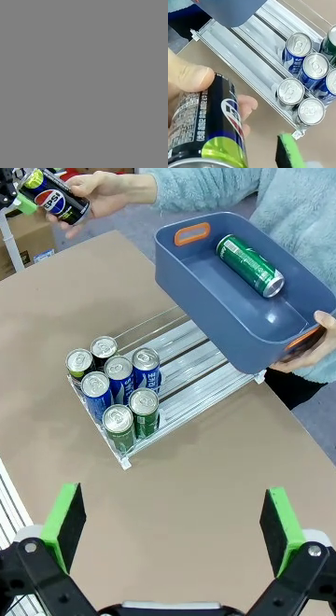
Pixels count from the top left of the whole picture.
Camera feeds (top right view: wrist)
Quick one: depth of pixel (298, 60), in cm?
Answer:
around 47.0 cm
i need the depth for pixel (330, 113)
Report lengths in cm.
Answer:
around 56.2 cm
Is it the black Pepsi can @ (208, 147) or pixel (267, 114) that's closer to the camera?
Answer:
the black Pepsi can @ (208, 147)
